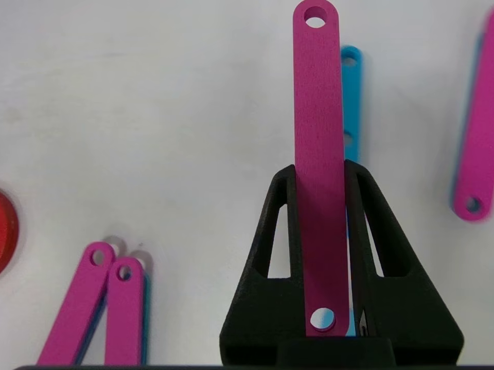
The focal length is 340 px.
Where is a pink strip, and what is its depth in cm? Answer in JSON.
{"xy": [317, 102], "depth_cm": 12.8}
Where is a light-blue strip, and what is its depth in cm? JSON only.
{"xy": [351, 92], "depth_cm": 20.0}
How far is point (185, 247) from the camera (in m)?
0.203
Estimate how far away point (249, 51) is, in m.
0.220
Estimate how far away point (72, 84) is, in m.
0.231
